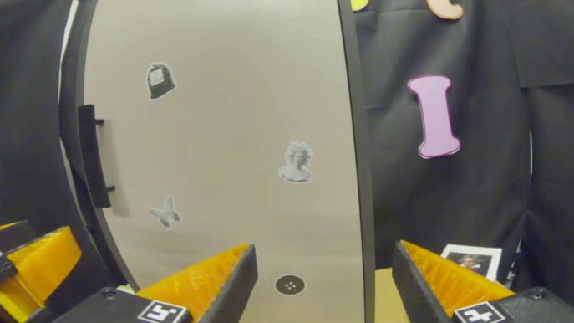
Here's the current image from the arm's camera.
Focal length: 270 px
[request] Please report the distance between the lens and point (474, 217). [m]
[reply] 0.600
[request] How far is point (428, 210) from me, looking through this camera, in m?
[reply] 0.615
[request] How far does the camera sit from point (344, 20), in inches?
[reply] 9.3
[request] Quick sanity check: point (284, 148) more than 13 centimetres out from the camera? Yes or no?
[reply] yes
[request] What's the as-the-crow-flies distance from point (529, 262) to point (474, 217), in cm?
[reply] 35.4
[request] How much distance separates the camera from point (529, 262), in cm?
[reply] 55.0
